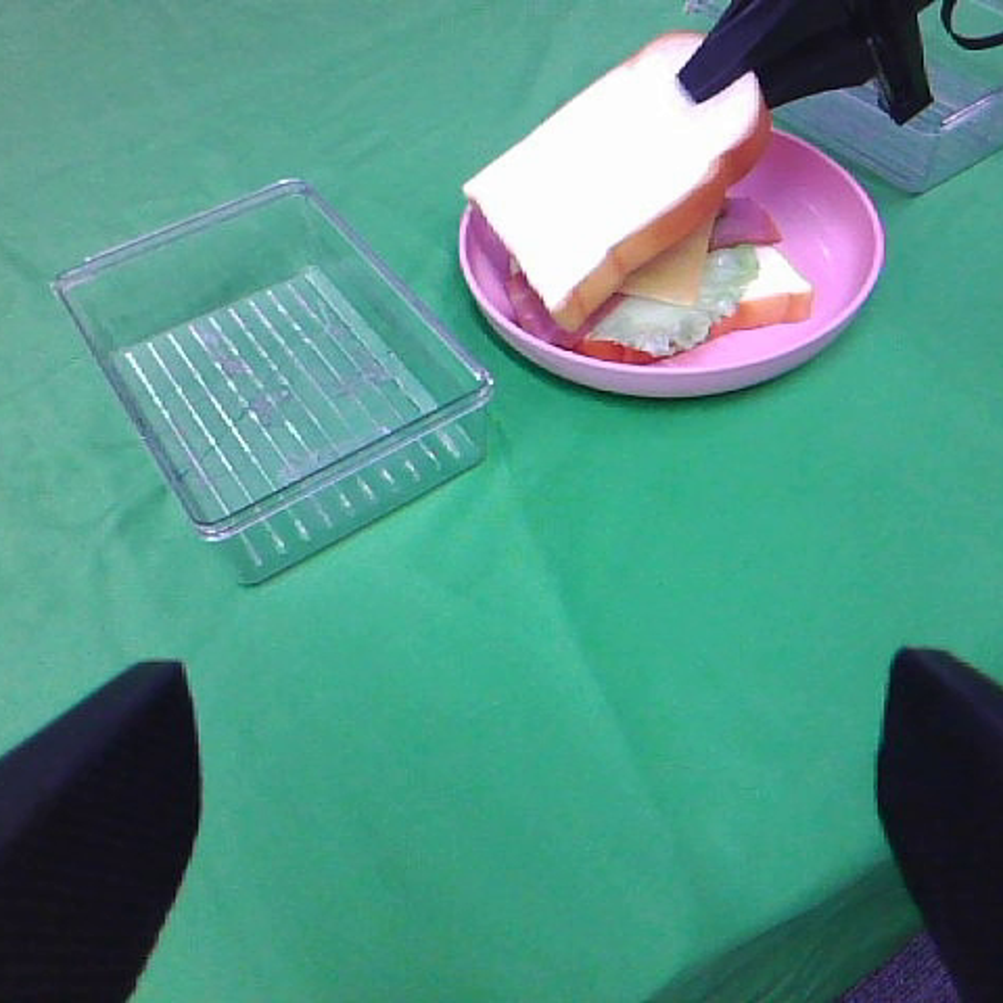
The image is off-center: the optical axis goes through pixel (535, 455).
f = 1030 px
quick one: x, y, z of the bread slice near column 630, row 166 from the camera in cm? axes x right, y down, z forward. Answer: (4.2, -12.9, 46.1)
